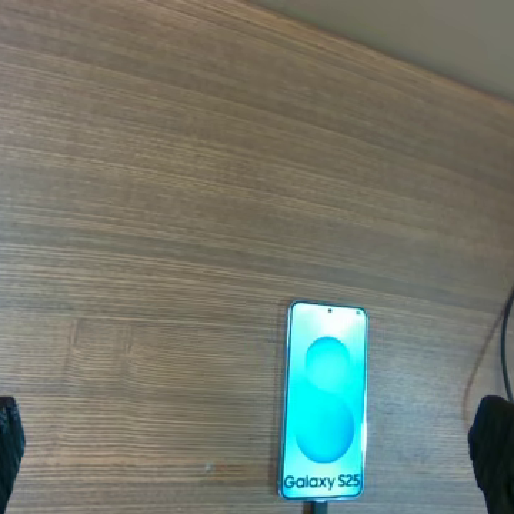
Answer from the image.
Relative to the gripper's current aim, how far over and up or down is the phone near (324,426)? -> 5.7 centimetres right, then 19.9 centimetres down
How far ahead of the fingertips, along the gripper's axis, is the phone near (324,426)? -> About 19.1 centimetres
